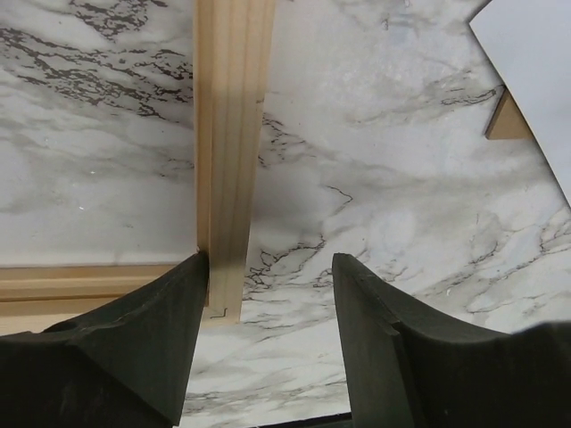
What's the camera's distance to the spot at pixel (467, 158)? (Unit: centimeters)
14.7
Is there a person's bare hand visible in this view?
No, none visible.
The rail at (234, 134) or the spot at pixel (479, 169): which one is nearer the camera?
rail at (234, 134)
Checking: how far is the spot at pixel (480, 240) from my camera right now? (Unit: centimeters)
18.5
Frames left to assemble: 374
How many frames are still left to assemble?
374 frames
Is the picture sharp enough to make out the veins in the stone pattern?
Yes, the veins are visible, though the image is a little soft.
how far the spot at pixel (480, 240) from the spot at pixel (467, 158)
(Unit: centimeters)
6.0
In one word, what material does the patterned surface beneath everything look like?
Marble
